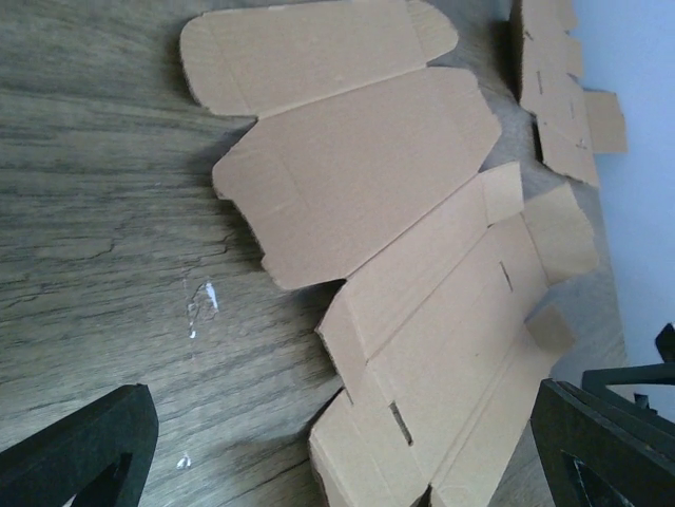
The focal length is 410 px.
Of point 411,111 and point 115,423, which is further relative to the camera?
point 411,111

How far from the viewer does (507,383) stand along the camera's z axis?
13.09 inches

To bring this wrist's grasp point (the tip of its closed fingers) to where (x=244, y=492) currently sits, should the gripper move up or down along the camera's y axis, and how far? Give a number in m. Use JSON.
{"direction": "down", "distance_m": 0.062}

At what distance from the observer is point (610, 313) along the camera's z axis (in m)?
0.555

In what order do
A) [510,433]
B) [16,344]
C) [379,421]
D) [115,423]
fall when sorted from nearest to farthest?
[115,423], [16,344], [379,421], [510,433]

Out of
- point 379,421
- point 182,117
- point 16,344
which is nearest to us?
point 16,344

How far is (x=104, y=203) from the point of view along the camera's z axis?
148 millimetres

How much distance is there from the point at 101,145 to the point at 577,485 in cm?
17.3

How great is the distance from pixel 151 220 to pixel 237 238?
3.7cm

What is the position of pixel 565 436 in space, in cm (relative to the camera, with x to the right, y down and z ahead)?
(4.5, 3.6, 8.2)

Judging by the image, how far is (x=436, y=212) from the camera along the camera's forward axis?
0.966 feet

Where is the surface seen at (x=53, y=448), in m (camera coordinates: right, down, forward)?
(-0.045, 0.030, 0.064)

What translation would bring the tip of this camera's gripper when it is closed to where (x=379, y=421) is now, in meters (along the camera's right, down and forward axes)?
(0.020, 0.056, 0.132)

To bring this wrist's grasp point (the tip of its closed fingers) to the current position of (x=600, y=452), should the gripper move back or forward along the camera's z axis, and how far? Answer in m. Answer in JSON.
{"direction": "back", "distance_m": 0.024}

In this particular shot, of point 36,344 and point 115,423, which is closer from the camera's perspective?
point 115,423

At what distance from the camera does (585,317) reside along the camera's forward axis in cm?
48.6

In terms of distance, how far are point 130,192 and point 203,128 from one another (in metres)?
0.044

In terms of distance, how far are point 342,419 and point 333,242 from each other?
9.1cm

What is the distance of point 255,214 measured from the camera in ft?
0.572

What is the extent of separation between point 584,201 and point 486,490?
41.8 cm

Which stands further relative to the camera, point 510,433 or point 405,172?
point 510,433

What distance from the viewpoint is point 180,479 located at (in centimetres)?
15.3

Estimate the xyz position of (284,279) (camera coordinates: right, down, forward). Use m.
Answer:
(-0.024, 0.009, 0.175)

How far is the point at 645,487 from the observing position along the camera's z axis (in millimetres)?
61

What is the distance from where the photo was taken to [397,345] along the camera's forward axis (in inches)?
9.68

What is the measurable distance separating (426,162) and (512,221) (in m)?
0.133

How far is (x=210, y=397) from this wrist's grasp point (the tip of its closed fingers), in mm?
90
